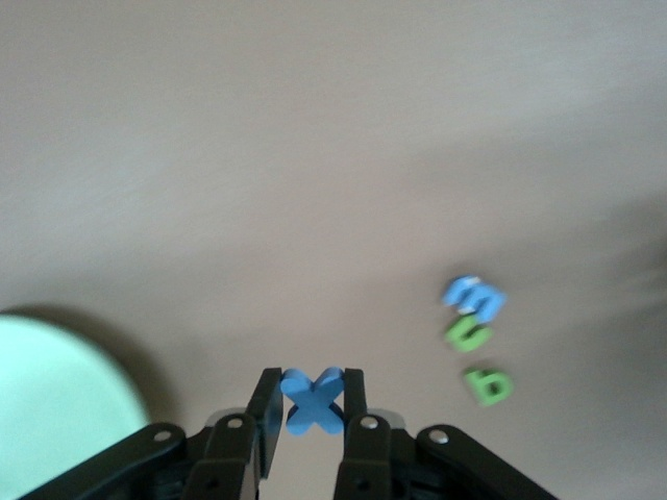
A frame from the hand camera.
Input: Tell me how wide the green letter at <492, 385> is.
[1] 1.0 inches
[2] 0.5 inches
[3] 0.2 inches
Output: 1
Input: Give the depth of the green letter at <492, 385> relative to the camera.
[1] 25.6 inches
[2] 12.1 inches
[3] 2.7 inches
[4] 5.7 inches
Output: 2
